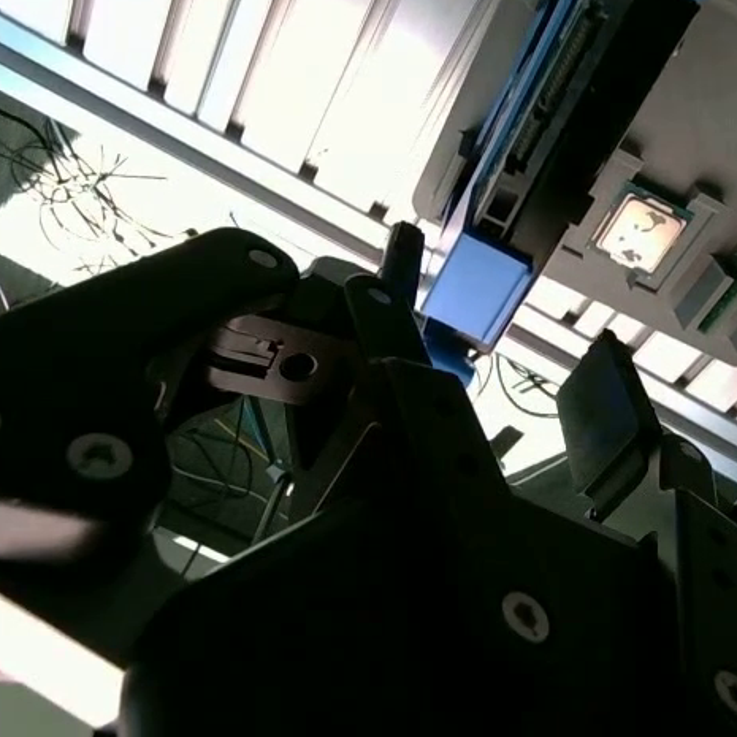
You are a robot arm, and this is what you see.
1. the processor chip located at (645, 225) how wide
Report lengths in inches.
1.3 inches
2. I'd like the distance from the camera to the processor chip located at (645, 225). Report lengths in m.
0.299 meters
